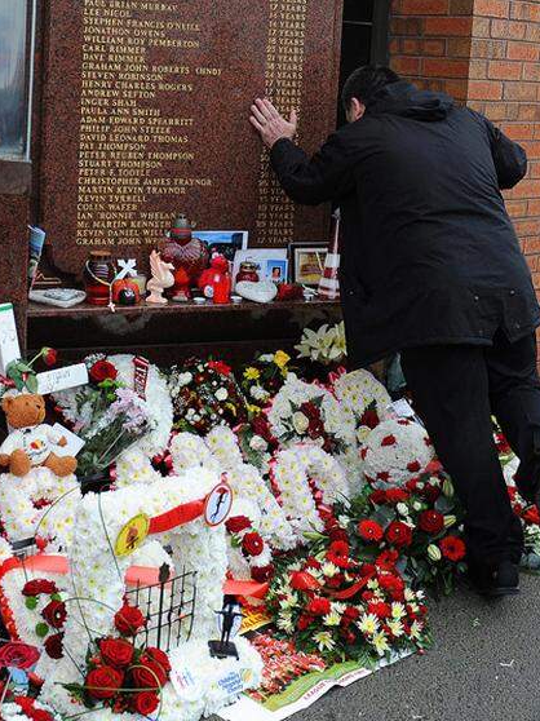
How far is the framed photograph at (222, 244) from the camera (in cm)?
486.3
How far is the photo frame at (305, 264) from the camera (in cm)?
505.5
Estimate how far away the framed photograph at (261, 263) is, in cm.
496.1
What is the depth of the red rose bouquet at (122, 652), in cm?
297.7
